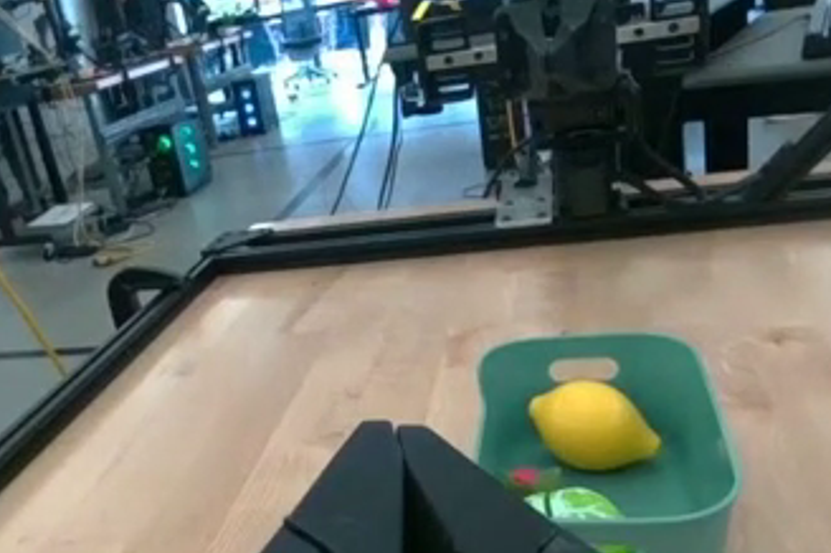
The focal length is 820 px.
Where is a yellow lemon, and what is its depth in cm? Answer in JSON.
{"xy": [594, 432], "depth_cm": 38.8}
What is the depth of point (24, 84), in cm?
380.9
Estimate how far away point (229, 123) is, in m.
5.162
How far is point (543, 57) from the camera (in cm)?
50.6
